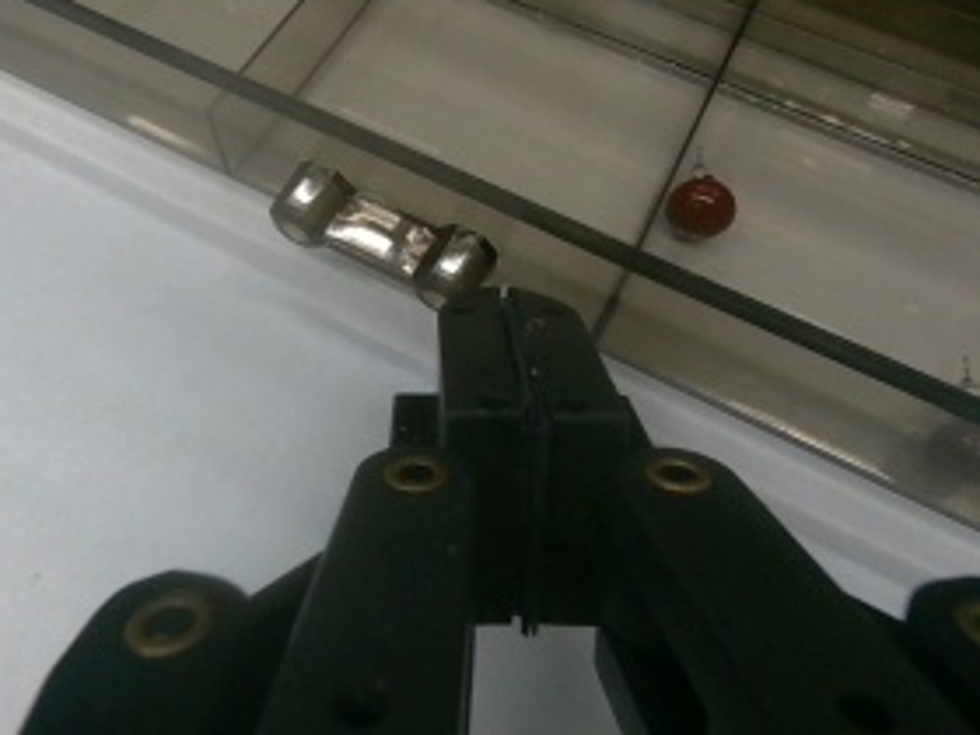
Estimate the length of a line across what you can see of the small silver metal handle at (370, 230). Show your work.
Physical span ≈ 3.4 cm
Opposite edges: (283, 189), (480, 282)
Span in the image = √((480 - 283)² + (282 - 189)²) = 218 px
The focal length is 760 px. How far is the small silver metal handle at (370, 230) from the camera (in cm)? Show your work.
Depth = focal length × physical span / span in the image = 760 × 3.4 / 218 = 11.9 cm
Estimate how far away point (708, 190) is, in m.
0.128
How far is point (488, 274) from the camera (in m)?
0.117
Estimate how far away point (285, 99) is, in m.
0.111
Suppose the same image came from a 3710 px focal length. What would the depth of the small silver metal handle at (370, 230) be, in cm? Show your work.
Depth = focal length × physical span / span in the image = 3710 × 3.4 / 218 = 57.9 cm
